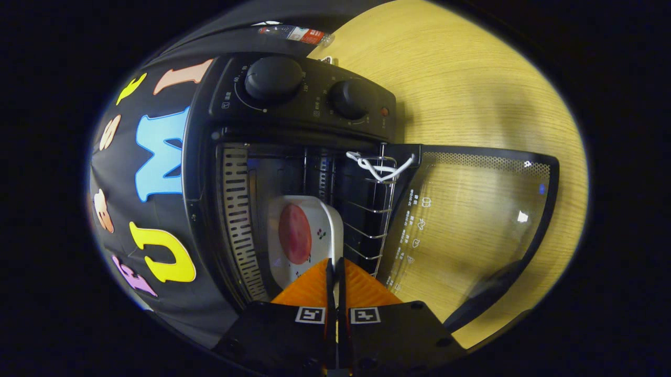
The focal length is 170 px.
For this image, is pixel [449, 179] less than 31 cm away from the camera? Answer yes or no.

Yes.

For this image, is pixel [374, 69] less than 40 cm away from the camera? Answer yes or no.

Yes.

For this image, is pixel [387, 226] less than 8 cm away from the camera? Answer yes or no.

No.

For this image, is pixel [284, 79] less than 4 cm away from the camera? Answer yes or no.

No.

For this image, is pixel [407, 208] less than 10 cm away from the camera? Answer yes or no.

No.

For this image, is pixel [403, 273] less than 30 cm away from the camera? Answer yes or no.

Yes.

